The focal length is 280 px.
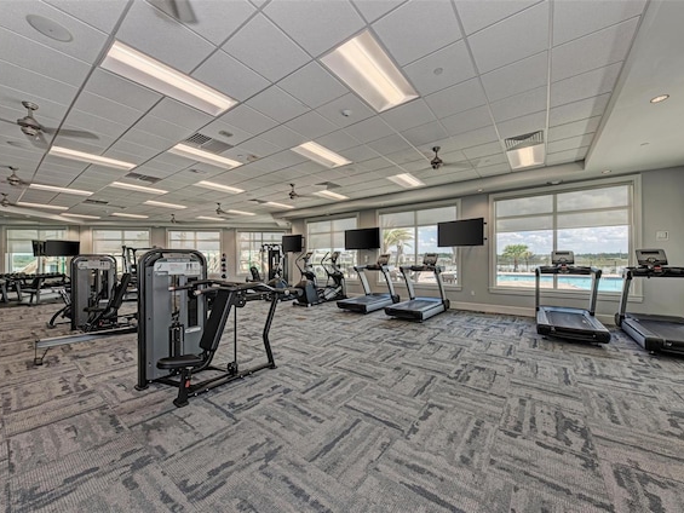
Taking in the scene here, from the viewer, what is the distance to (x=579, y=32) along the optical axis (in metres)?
2.29

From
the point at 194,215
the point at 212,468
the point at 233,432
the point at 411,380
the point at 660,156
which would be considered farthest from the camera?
the point at 194,215

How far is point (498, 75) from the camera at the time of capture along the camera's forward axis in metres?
2.91

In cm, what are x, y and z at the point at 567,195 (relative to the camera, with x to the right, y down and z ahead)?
(503, -137, 619)

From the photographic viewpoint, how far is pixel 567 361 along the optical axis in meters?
3.55

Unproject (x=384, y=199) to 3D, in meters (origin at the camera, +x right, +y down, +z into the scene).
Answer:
(1.28, -1.71, 8.42)

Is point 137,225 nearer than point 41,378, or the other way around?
point 41,378

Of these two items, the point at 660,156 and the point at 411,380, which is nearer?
the point at 411,380

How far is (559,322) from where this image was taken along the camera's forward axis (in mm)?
4649

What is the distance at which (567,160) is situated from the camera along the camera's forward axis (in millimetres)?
5353

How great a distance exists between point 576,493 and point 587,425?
88 cm

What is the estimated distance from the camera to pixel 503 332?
4.97 metres

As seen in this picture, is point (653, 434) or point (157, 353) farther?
point (157, 353)

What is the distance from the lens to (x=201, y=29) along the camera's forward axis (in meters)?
2.35

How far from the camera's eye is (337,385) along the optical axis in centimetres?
299

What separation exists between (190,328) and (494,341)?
4314mm

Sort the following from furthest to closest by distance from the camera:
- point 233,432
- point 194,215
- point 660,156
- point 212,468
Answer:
point 194,215, point 660,156, point 233,432, point 212,468

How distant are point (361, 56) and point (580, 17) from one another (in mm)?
1778

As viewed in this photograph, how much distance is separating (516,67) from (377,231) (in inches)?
253

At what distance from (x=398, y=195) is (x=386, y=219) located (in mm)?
1295

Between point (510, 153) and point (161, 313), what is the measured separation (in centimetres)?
592

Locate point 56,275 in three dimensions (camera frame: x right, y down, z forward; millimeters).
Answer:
(-8734, 570, 8997)

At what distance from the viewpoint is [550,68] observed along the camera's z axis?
2.76 metres
